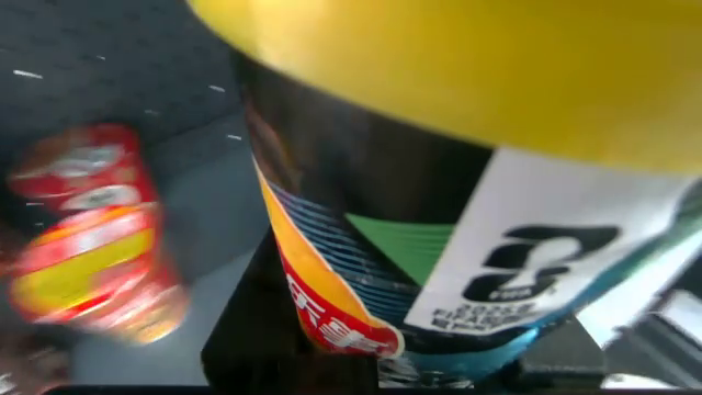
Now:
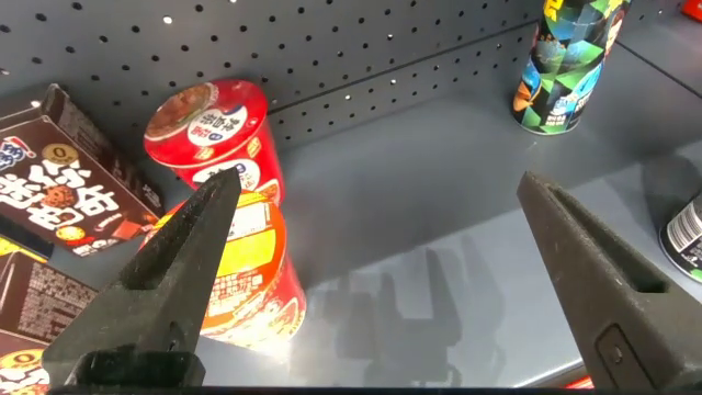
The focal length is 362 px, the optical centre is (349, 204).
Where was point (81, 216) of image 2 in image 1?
out of view
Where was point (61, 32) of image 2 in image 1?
out of view
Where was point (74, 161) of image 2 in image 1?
out of view
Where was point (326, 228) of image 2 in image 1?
[200, 239]
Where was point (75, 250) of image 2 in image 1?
out of view
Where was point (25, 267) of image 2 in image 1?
out of view
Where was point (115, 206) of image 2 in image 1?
out of view
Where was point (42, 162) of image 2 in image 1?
out of view
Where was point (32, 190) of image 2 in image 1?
out of view
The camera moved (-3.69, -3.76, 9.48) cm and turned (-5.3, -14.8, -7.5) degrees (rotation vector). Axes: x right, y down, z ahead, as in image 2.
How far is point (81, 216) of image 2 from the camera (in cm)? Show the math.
Same point in image 1: out of view, so can't triangulate
Depth ≈ 30.9 cm
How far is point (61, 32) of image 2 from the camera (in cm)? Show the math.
Same point in image 1: out of view, so can't triangulate
Depth ≈ 25.0 cm
